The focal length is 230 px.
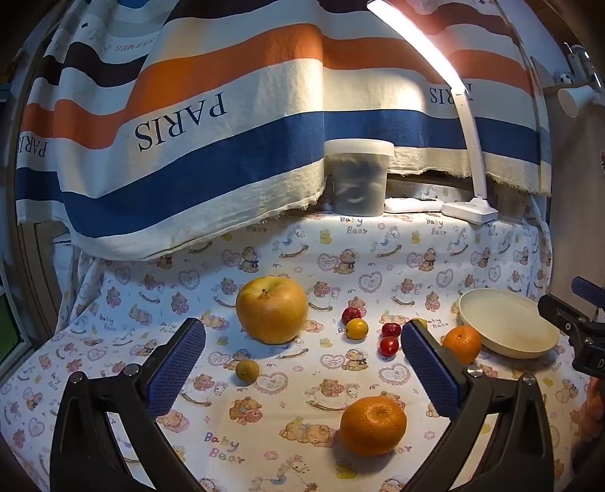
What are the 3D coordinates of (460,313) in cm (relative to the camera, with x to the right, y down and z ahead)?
(22.2, 8.4, 26.2)

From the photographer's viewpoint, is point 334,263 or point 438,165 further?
point 438,165

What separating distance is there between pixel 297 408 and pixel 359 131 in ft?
1.28

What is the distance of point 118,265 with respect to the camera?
29.6 centimetres

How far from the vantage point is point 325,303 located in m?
0.32

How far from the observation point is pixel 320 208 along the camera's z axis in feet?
1.14

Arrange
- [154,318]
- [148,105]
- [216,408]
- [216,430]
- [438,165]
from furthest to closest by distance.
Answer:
[438,165]
[154,318]
[148,105]
[216,408]
[216,430]

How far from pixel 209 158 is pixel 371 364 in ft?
0.97

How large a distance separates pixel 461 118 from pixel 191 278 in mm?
491

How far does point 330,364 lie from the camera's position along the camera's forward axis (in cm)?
23.4

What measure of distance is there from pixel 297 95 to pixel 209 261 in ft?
0.80

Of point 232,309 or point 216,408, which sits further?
point 232,309

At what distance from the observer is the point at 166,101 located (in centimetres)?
20.3

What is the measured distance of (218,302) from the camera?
1.026 ft

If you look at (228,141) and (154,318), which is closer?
(228,141)

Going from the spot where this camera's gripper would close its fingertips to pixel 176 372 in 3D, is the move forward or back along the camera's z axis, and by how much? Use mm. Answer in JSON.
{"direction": "back", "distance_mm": 57}

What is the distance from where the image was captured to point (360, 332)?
26.5 cm

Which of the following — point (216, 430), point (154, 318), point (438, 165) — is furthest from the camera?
point (438, 165)

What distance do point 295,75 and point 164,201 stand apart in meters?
0.21

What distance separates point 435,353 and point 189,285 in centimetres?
31.7

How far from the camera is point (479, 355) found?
0.670 feet

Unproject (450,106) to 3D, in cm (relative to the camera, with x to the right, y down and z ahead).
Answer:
(29.2, -28.8, 31.8)

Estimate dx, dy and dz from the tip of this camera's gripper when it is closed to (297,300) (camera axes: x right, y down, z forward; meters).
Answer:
(-0.005, 0.017, 0.119)

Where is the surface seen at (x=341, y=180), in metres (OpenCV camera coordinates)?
(0.054, -0.099, 0.303)

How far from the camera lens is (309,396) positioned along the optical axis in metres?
0.19

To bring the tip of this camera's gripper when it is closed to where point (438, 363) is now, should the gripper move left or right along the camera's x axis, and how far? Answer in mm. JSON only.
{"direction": "right", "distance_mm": 51}

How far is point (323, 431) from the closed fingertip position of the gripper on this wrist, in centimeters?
11.5
